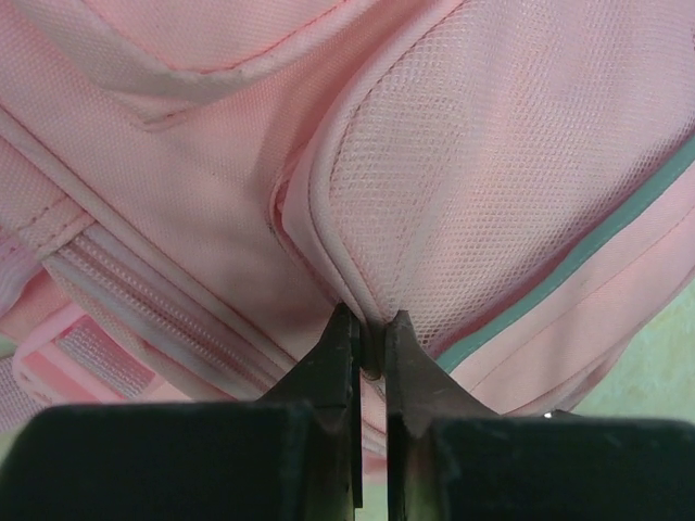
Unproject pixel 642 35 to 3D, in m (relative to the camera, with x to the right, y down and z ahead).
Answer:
(0.101, -0.077, 0.154)

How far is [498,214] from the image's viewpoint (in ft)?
0.461

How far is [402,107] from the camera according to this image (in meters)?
0.119

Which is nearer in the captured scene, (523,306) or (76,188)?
(76,188)

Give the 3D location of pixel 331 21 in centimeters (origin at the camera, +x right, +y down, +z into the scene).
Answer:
(-0.4, -6.0, 11.7)

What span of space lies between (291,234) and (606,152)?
4.40 inches

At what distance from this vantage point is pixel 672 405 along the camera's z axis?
1.561ft

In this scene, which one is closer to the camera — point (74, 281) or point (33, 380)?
point (74, 281)

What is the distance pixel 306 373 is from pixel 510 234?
85 millimetres

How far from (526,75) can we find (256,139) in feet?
0.266

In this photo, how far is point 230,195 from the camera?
0.123 meters

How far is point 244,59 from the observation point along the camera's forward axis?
113mm

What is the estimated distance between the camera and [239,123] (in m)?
0.120

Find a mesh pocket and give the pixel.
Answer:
(515, 163)

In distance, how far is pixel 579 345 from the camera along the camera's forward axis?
0.172 meters

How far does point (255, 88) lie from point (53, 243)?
0.062 metres

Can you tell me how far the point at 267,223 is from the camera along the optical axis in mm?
127

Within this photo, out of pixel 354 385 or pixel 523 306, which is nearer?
pixel 354 385
